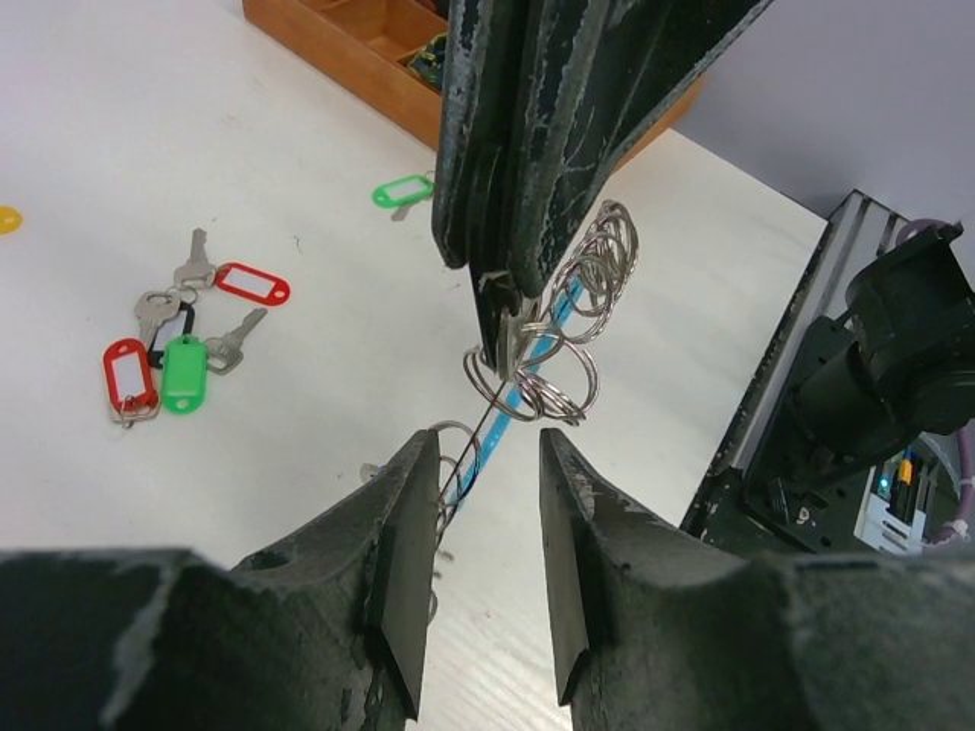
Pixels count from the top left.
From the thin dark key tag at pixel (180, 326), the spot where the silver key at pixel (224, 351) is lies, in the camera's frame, 3 cm to the right, 1 cm down and 0 cm back.
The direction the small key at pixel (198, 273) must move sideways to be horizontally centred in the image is right.
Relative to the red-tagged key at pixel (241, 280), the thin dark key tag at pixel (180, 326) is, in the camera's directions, 2 cm to the left, 3 cm down and 3 cm back.
